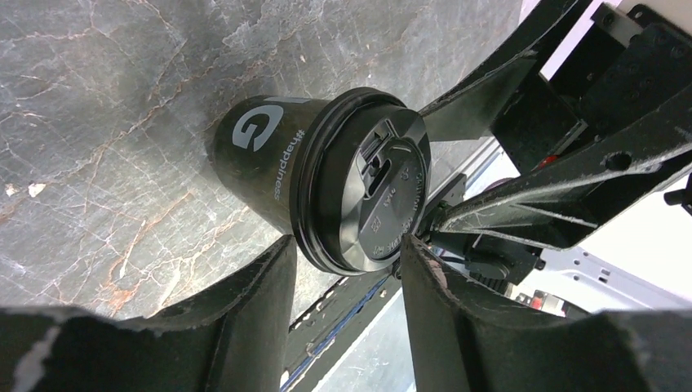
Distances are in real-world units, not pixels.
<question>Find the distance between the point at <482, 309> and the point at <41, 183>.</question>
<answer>179 mm</answer>
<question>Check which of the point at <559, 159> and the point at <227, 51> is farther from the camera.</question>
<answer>The point at <227, 51></answer>
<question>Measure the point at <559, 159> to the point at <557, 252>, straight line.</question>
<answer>300 mm</answer>
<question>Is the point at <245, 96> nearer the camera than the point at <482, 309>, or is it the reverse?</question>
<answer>The point at <482, 309></answer>
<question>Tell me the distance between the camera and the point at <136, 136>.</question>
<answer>173 mm</answer>
